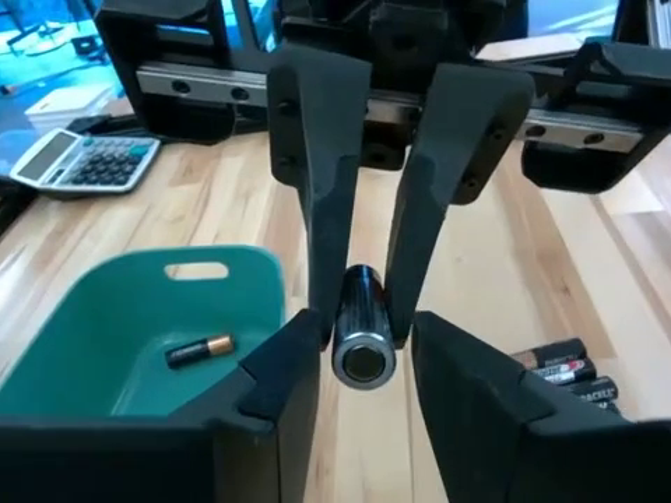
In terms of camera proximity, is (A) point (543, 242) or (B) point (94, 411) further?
(A) point (543, 242)

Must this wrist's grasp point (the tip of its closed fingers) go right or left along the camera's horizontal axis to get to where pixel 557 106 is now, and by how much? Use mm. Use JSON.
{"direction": "right", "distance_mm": 68}

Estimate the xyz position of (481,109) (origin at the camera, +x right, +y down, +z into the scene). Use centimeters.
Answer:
(4.1, -4.0, 13.0)

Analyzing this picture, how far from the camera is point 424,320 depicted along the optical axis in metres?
0.10

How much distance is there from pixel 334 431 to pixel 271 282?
0.332ft

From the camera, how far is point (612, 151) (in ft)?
0.56

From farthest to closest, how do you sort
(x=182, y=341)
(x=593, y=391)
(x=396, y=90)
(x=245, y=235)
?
(x=245, y=235)
(x=182, y=341)
(x=593, y=391)
(x=396, y=90)

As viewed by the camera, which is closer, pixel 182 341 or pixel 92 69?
pixel 182 341

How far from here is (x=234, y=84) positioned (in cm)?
15.2

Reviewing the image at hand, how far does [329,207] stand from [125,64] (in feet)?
0.28

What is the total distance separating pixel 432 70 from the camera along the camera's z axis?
5.78 inches

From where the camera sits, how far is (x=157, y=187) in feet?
1.75

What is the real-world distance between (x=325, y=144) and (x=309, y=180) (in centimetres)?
1.1

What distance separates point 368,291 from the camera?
11.9cm

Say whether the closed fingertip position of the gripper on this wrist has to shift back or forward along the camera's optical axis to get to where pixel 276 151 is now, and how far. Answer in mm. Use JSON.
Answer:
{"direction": "forward", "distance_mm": 47}

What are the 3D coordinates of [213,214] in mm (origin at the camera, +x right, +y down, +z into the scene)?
(-129, -39, 476)

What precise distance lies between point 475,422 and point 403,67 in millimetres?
115

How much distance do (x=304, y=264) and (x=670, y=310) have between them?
10.60 inches

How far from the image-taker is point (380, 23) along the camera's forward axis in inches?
5.33

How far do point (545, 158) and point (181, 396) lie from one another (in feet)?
0.88

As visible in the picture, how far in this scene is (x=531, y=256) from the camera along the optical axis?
36.0cm

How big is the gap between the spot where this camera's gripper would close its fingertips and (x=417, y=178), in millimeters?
46

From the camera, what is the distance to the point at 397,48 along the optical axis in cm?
14.3

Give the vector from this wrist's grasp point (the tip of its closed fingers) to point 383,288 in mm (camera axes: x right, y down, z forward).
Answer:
(5, -10, 16)

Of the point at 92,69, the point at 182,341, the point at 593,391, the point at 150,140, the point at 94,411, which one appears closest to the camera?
the point at 593,391

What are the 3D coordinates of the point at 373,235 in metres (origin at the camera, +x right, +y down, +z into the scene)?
(0.034, -0.014, 0.410)

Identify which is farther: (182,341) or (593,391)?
(182,341)
